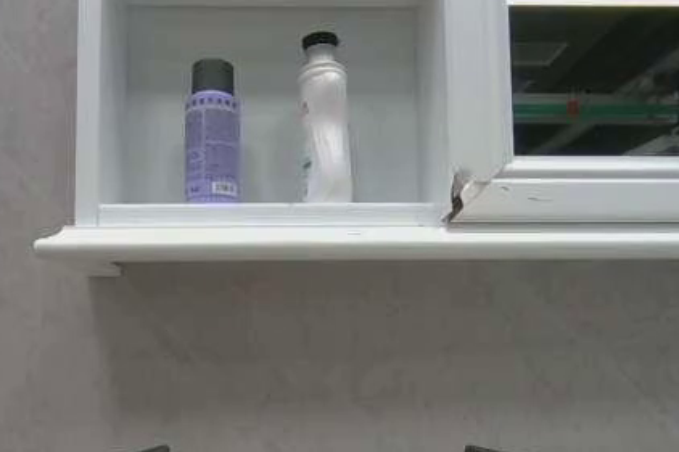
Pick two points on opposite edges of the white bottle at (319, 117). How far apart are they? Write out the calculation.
Actual span ≈ 3.5 cm
Edge pixels: (302, 118), (346, 116)
Span in the image = √((346 - 302)² + (118 - 116)²) = 44 px
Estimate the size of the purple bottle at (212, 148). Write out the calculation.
Actual span ≈ 11.7 cm
Edge pixels: (212, 58), (212, 201)
Span in the image = 201 - 58 = 143 px
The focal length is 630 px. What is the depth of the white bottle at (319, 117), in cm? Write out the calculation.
Depth = focal length × actual span / span in the image = 630 × 3.5 / 44 = 50.1 cm
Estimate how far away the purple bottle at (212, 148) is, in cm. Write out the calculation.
Depth = focal length × actual span / span in the image = 630 × 11.7 / 143 = 51.5 cm
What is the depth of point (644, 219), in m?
0.464
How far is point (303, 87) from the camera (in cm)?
51.2
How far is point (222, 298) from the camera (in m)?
0.567
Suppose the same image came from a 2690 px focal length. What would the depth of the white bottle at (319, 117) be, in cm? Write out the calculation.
Depth = focal length × actual span / span in the image = 2690 × 3.5 / 44 = 214.0 cm
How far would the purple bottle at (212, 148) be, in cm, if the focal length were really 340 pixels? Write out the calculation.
Depth = focal length × actual span / span in the image = 340 × 11.7 / 143 = 27.8 cm
